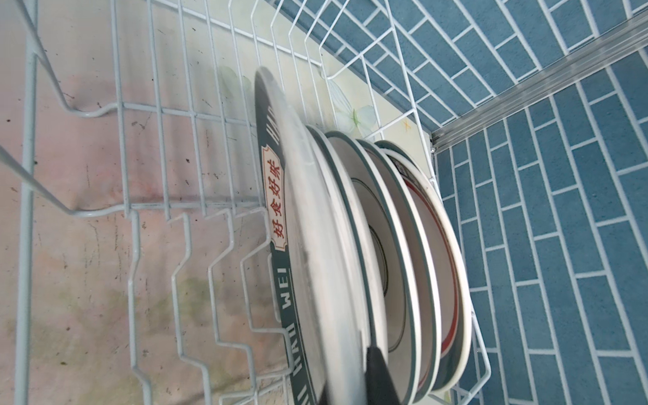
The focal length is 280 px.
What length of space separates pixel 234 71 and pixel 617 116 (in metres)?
0.56

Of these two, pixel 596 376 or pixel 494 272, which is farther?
pixel 494 272

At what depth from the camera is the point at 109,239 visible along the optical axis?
22.9 centimetres

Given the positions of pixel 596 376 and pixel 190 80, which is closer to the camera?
pixel 190 80

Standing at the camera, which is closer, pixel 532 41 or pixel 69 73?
pixel 69 73

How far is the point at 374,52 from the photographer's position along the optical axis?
1.610ft

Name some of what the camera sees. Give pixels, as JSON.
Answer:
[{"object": "plates", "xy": [383, 242]}]

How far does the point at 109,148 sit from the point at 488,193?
0.57 metres

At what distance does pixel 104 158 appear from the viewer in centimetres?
24.3

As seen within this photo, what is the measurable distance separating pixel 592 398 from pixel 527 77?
1.596 feet

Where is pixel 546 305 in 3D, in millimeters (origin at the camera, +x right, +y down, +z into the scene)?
(337, 145, 395)

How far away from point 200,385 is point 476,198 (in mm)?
529

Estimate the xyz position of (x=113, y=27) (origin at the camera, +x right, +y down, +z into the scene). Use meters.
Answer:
(-0.183, -0.144, 0.271)

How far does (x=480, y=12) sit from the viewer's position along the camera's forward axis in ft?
1.34

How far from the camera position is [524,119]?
0.51m

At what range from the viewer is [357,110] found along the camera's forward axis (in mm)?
462

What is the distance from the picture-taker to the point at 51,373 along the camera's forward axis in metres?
0.19

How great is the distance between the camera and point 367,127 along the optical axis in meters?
0.47
